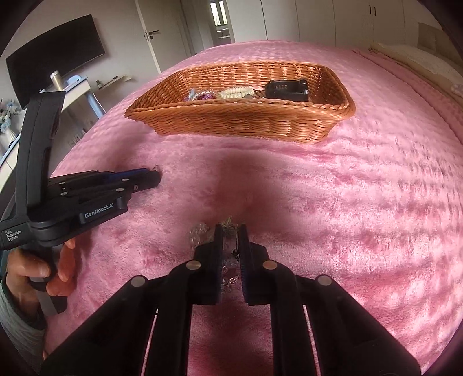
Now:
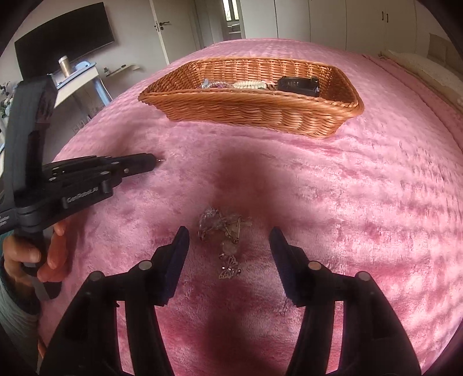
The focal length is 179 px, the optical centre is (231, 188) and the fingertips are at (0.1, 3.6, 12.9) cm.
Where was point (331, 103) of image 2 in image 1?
[319, 107]
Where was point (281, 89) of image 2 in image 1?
[267, 95]
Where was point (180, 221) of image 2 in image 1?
[170, 241]
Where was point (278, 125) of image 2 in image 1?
[266, 133]
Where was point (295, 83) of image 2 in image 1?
[283, 86]
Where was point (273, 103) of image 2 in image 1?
[258, 112]
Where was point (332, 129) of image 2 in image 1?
[324, 133]
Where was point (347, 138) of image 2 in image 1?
[340, 140]
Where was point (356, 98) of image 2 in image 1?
[346, 98]
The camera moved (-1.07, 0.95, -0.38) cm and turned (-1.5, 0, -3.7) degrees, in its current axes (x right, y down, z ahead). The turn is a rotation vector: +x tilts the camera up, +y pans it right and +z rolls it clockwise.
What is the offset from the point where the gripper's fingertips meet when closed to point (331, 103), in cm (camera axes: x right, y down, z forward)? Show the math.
Same point in image 1: (319, 107)
Lens distortion: too large to triangulate
Depth by eye ≈ 13.4 cm
Right of the camera ≈ 9.4 cm
Down from the camera ≈ -7.9 cm
From the fingertips = (right, down, depth) - fingertips = (9.4, -7.9, 13.4) - (0.1, 3.6, 12.9) = (9.3, -11.5, 0.5) cm
Would the fingertips close on that exact spot? no
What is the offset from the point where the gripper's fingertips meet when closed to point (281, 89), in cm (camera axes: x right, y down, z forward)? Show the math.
Same point in image 1: (267, 95)
Lens distortion: too large to triangulate
Depth by eye ≈ 22.3 cm
Right of the camera ≈ 7.2 cm
Down from the camera ≈ -14.3 cm
From the fingertips = (right, down, depth) - fingertips = (7.2, -14.3, 22.3) - (0.1, 3.6, 12.9) = (7.1, -17.9, 9.4) cm
Would the fingertips close on that exact spot? no
